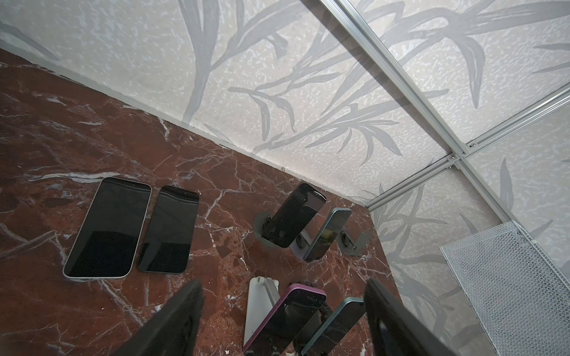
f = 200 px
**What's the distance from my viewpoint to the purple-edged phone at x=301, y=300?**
29.2 cm.

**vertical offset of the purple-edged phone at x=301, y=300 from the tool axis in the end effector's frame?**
19.4 cm down.

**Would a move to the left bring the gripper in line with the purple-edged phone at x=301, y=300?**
No.

